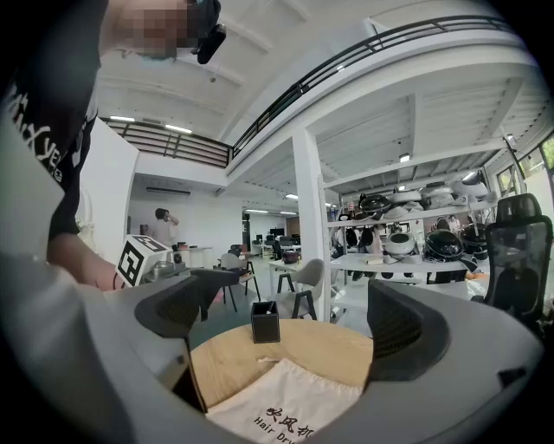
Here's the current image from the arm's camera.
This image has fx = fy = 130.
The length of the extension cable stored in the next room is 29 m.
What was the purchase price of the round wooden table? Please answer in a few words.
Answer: Cannot be determined from the photo.
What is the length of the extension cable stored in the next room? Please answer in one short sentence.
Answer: The extension cable is 29 m long.
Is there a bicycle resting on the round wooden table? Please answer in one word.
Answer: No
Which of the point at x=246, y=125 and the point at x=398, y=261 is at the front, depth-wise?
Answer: the point at x=398, y=261
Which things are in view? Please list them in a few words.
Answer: Table, cloth bag, black container, chairs, shelves, people, railing.
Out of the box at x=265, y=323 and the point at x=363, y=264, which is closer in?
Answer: the box at x=265, y=323
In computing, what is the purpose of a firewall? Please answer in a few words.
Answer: Filtering network traffic for security.
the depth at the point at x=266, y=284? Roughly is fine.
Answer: 299 centimetres
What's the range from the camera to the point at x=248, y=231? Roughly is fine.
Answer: 581 centimetres
